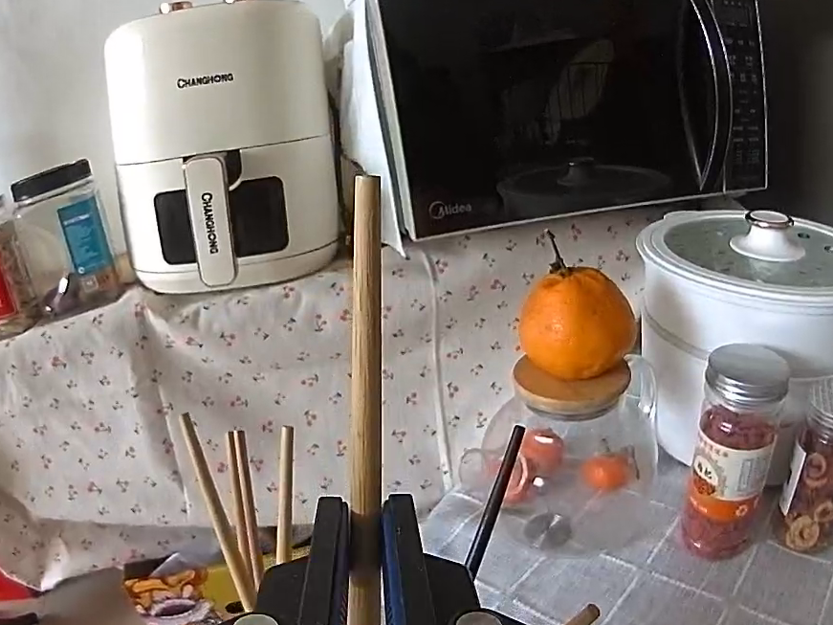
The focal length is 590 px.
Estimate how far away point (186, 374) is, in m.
0.591
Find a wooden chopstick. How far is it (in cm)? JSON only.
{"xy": [223, 538], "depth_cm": 22.2}
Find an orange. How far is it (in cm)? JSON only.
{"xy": [580, 318], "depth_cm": 34.8}
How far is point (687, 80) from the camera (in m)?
0.505
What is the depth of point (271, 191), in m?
0.544
